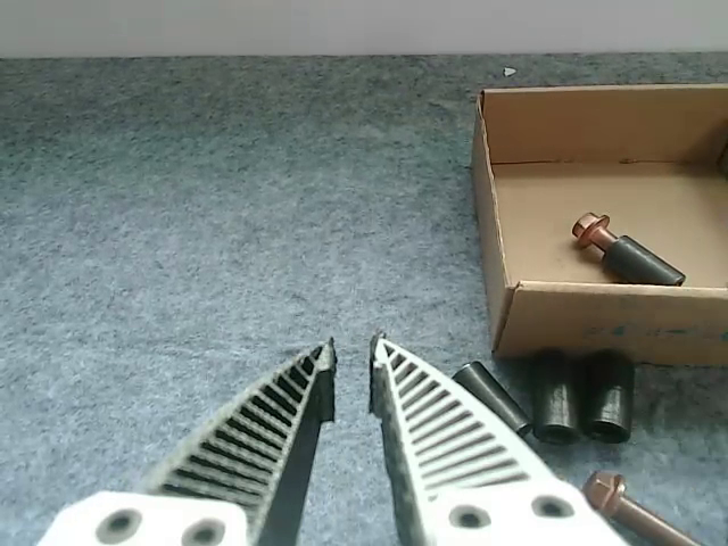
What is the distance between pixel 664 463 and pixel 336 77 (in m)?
0.35

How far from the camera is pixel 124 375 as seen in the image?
9.68 inches

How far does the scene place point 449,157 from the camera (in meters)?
0.34

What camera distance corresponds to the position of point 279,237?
0.30 metres

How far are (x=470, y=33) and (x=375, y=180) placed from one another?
180mm

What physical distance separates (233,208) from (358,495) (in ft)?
0.63

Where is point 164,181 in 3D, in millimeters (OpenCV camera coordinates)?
(-133, -60, 342)

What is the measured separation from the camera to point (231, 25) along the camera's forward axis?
0.44m

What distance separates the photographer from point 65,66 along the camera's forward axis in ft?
1.51

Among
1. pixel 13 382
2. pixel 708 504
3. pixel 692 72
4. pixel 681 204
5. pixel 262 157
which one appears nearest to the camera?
pixel 708 504

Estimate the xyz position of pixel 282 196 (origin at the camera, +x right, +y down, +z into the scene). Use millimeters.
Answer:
(-52, -48, 325)

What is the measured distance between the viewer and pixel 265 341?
254mm

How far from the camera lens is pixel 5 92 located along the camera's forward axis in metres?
0.44

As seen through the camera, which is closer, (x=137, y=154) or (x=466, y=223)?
(x=466, y=223)

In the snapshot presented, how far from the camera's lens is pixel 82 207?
0.33 m

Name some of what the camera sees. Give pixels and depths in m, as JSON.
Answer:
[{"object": "cardboard box", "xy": [592, 320], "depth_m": 0.207}]

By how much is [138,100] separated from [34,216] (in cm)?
13.7

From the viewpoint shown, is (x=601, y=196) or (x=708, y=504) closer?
(x=708, y=504)
